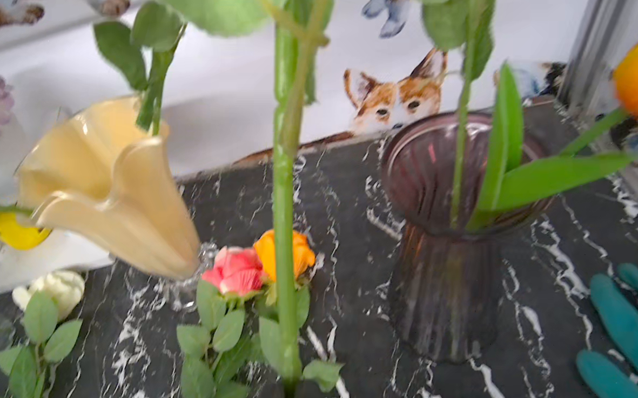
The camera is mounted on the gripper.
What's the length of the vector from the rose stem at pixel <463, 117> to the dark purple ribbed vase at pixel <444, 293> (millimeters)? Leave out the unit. 121
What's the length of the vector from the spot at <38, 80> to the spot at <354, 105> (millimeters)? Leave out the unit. 460
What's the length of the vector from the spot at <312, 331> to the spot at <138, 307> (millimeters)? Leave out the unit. 243
